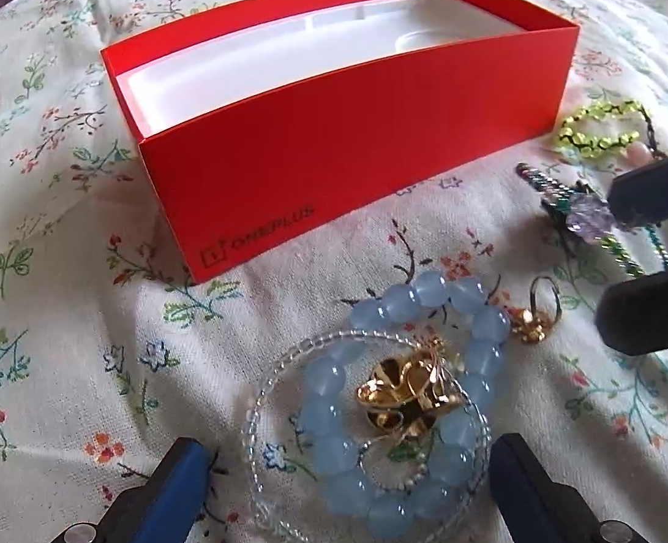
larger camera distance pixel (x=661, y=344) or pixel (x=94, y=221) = Pixel (x=94, y=221).
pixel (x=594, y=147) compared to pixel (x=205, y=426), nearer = Pixel (x=205, y=426).
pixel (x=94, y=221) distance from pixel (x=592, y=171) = 21 centimetres.
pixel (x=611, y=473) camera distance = 10 centimetres.
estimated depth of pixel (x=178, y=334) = 13 centimetres.
